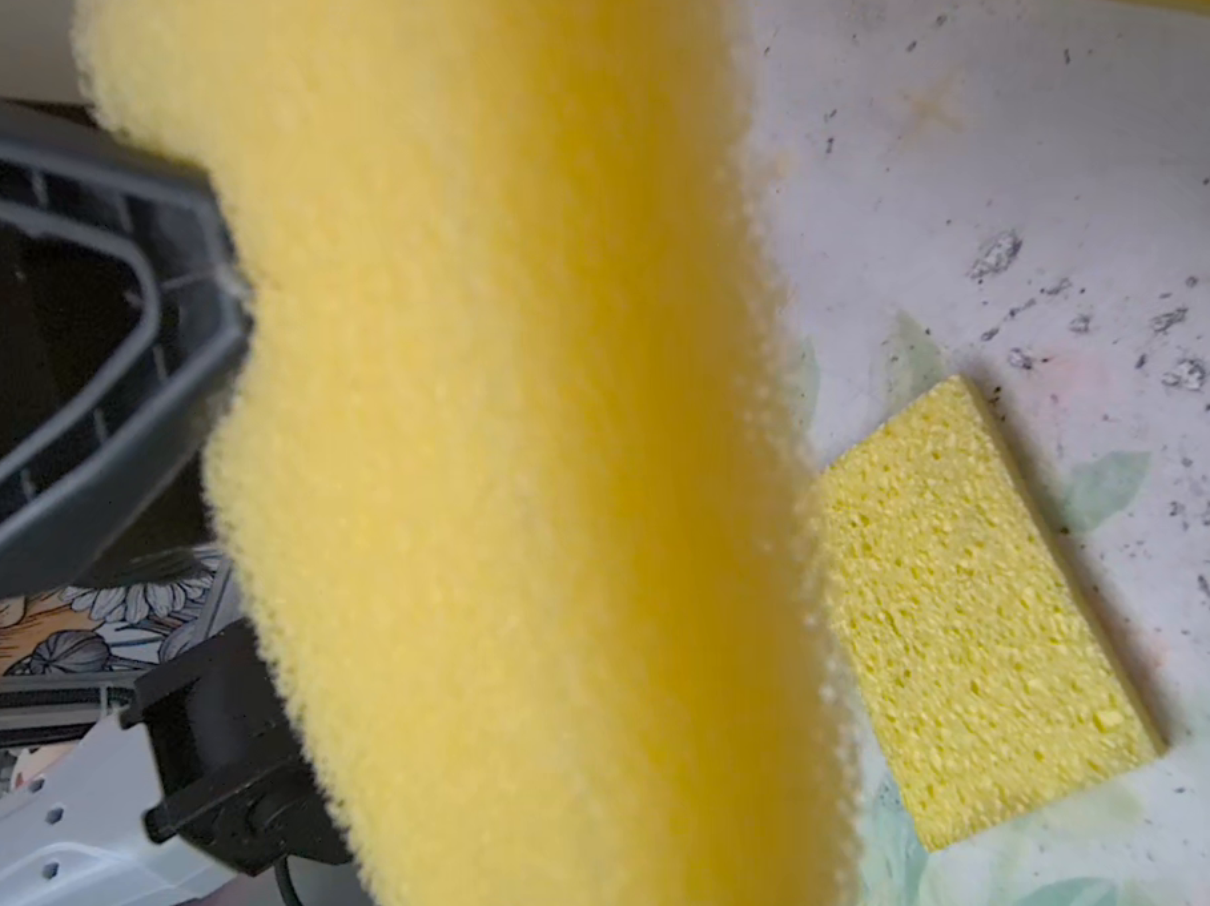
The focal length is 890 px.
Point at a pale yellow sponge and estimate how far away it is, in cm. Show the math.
Location: (1005, 711)
Edge pixels: (854, 667), (1060, 564)
Size in the image = √((1060 - 854)² + (667 - 564)²) = 230 px
Real size ≈ 7.2 cm
Depth = focal length · real size / size in the image = 890 · 7.2 / 230 = 27.9 cm
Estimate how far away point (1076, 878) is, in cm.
26.6
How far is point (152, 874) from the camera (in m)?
0.31
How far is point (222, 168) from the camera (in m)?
0.07
